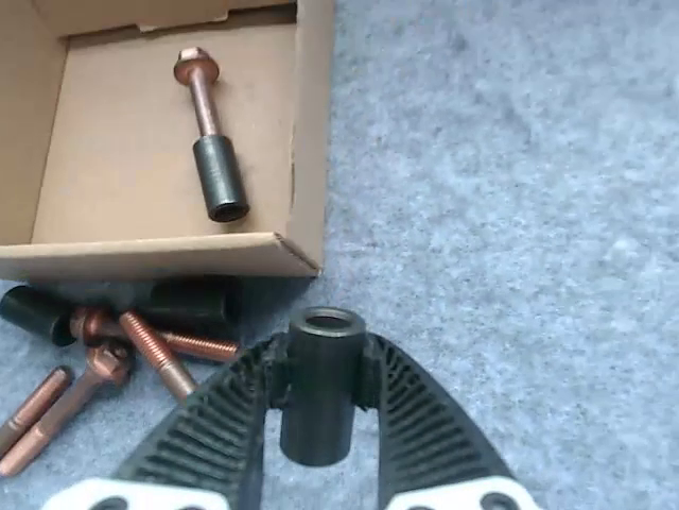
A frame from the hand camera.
What's the distance from my viewpoint to the spot at <181, 369>? Measure in centimeters. Round it. 19
What's the distance from my viewpoint to the spot at <89, 369>? Measure in centimeters. Round it. 20
What's the distance from my viewpoint to the spot at <193, 423>? Measure in centimeters. Round it. 9
What's the distance from my viewpoint to the spot at <66, 169>? Measure in centimeters. Round it. 24
What's the distance from my viewpoint to the spot at <242, 106>? Measure in centimeters. Round it. 23
